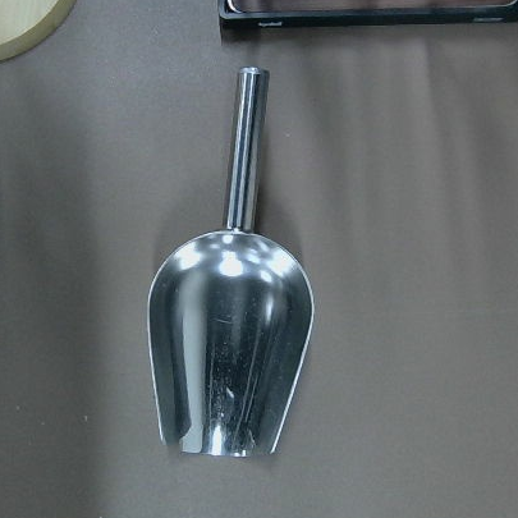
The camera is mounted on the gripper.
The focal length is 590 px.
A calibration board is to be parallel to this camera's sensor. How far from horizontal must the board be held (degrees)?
5
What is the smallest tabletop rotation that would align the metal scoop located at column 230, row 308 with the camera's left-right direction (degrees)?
89
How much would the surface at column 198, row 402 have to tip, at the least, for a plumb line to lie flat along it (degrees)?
77
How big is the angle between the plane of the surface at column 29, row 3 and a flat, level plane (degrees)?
0
